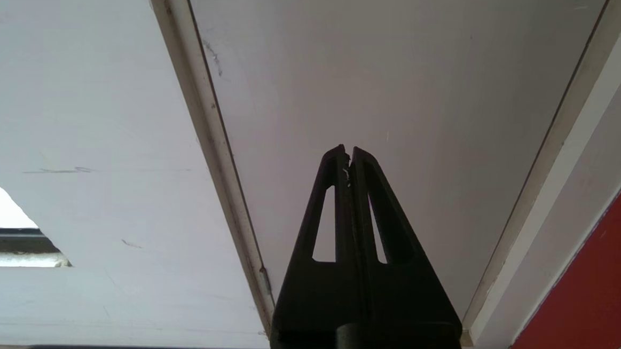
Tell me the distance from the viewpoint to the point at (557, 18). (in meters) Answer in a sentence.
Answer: Looking through the camera, the point at (557, 18) is about 0.415 m away.
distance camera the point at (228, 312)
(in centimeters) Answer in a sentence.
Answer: The camera is separated from the point at (228, 312) by 90.0 cm.
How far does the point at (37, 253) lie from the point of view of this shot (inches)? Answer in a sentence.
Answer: The z-distance from the camera to the point at (37, 253) is 32.8 in.
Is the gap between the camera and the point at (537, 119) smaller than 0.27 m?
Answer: No.
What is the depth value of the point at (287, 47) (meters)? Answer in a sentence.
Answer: The point at (287, 47) sits 0.465 m from the camera.
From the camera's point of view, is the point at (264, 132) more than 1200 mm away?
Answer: No.
